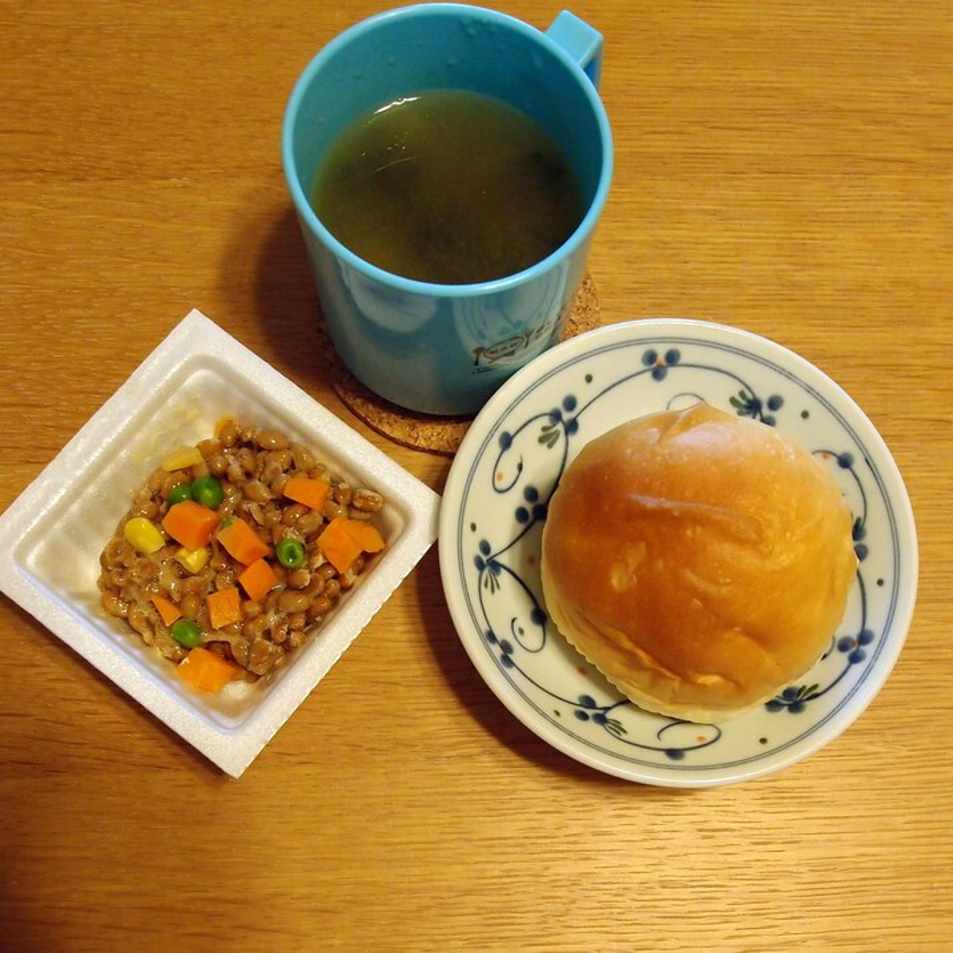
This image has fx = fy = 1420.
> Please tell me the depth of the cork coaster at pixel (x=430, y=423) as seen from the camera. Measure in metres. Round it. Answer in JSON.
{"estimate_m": 0.50}
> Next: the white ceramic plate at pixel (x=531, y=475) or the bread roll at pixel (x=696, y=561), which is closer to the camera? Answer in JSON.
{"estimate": "bread roll"}
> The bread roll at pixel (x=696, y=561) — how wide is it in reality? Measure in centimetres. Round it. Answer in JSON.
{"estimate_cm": 9}
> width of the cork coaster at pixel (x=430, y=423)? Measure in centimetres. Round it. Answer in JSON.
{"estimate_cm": 9}
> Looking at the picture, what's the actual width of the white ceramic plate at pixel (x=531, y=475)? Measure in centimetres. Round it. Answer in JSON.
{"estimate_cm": 16}
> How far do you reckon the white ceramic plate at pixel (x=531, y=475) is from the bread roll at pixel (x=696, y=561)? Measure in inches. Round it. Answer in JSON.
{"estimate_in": 3}
